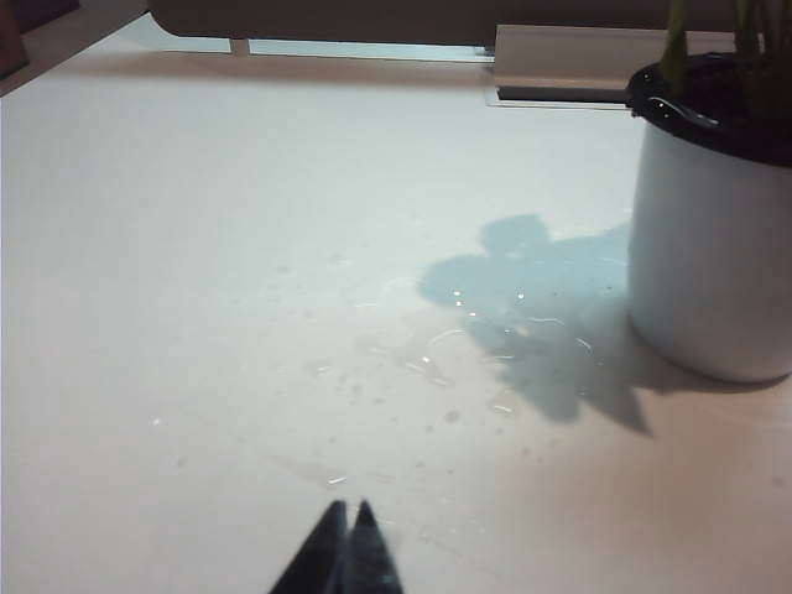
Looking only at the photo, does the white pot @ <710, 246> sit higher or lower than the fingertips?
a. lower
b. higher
b.
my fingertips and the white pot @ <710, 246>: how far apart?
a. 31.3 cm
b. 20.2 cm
b.
